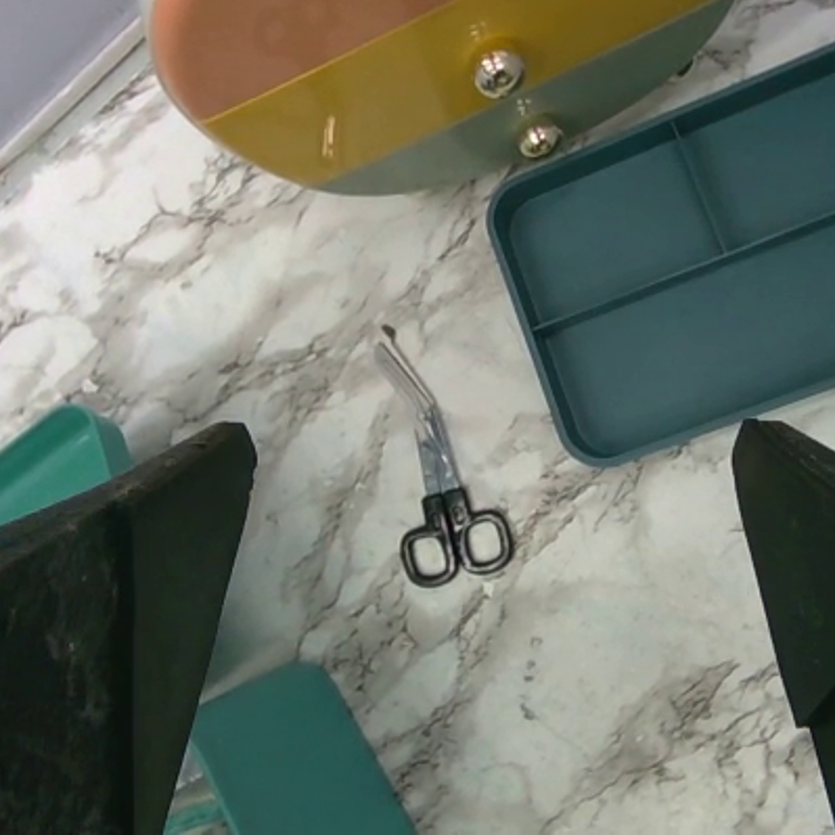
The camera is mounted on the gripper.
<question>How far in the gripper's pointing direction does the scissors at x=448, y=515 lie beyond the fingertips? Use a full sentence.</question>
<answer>Ignoring sideways offset, the scissors at x=448, y=515 is ahead of the fingertips along the gripper's axis by 12.9cm.</answer>
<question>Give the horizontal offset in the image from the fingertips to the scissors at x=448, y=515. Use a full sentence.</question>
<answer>The arm's lateral step to align the jaws with the scissors at x=448, y=515 is 3.5cm left.</answer>
